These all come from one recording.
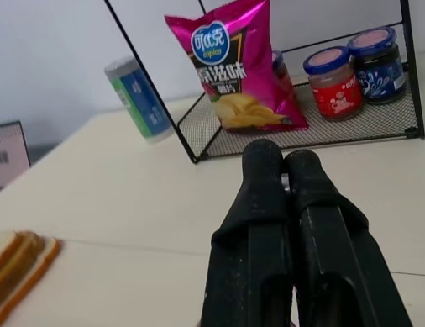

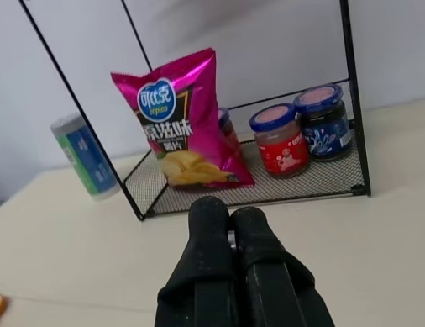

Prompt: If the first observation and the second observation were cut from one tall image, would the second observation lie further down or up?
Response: up

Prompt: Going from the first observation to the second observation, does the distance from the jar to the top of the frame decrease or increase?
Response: increase

